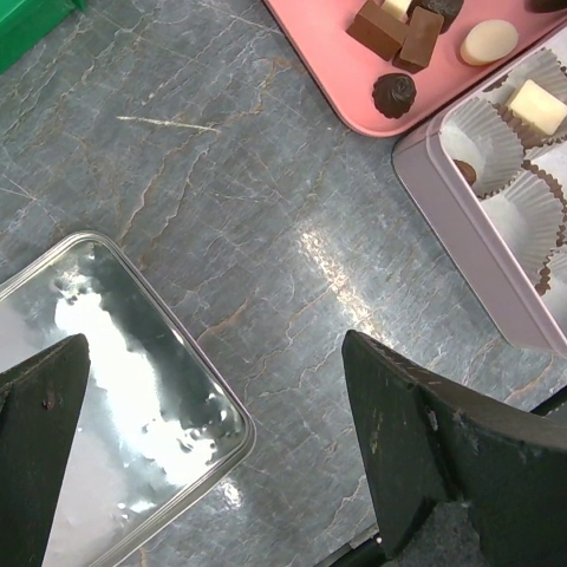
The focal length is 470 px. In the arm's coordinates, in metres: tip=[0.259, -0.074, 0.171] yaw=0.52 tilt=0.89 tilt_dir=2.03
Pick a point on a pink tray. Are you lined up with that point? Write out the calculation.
Pink tray: at (346, 70)
Spot straight below the gripper: (202, 315)
Offset right in the picture ≈ 0.099 m
Offset up in the picture ≈ 0.166 m
Picture right, in the arm's axes = (cos(yaw), sin(yaw)) = (cos(0.52), sin(0.52)) = (0.868, 0.497)
Picture up, in the arm's axes = (-sin(yaw), cos(yaw)) = (-0.497, 0.868)
Move = offset right · picture right + offset up · picture up = 0.099 · (0.868, 0.497) + 0.166 · (-0.497, 0.868) = (0.003, 0.193) m
New position = tip + move = (0.259, -0.074) + (0.003, 0.193) = (0.262, 0.119) m
Distance to move = √(0.003² + 0.193²) = 0.193 m
Lined up (within 0.02 m)? 0.193 ≥ 0.02, so no
